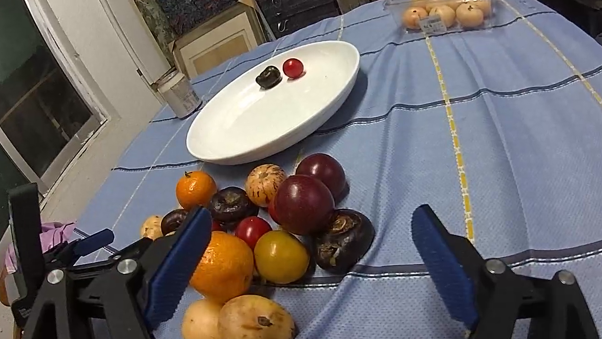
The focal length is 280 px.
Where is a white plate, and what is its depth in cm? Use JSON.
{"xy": [247, 123], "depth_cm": 39.1}
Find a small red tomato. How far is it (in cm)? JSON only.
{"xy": [250, 228], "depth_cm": 20.3}
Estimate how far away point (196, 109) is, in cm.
56.2
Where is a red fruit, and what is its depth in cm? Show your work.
Position in the image: (303, 201)
Endpoints: (292, 233), (313, 177)
Span in the image = √((313 - 292)² + (233 - 177)²) = 60 px
Physical span ≈ 4.0 cm
Depth = focal length · physical span / span in the image = 280 · 4.0 / 60 = 18.7 cm
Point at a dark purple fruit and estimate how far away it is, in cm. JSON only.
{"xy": [349, 234], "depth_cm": 17.1}
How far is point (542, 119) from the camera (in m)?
0.179
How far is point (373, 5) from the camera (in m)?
0.569
